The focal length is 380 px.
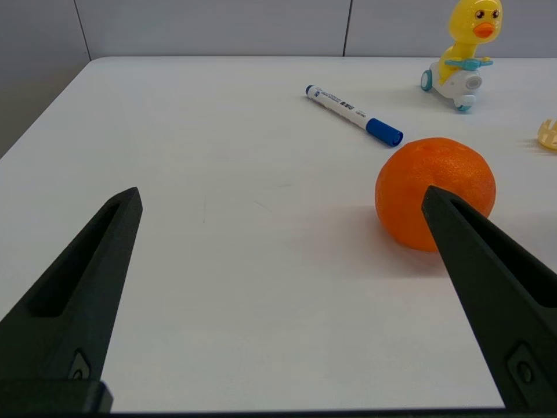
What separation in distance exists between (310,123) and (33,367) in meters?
0.394

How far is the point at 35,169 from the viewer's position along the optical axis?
1.132 ft

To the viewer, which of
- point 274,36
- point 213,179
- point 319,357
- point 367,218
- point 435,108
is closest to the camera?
point 319,357

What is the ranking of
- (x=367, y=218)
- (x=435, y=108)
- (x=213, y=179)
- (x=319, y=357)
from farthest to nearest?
(x=435, y=108) → (x=213, y=179) → (x=367, y=218) → (x=319, y=357)

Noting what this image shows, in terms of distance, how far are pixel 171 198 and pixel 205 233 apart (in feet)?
0.180

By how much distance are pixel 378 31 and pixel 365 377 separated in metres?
0.538

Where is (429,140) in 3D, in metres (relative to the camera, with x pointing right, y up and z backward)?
(0.103, 0.046, -0.261)

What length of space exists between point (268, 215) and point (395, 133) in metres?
0.171

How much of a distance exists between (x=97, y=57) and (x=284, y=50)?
0.297 metres

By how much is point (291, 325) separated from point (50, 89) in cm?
61.3

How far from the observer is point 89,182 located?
1.087 feet

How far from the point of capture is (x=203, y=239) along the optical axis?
0.923 ft

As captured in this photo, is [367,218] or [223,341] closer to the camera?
[223,341]

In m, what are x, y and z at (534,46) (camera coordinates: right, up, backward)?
(0.404, 0.257, -0.613)

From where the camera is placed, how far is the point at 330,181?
1.127ft

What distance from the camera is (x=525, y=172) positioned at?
1.198 ft

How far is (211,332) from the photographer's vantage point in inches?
8.74

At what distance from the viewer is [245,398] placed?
0.635 ft

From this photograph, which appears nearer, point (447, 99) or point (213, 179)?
point (213, 179)

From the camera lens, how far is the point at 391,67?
0.572 meters

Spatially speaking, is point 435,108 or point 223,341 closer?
point 223,341

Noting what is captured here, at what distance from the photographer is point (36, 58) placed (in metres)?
0.579

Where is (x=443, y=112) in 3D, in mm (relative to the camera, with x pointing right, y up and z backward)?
(197, 116, -459)
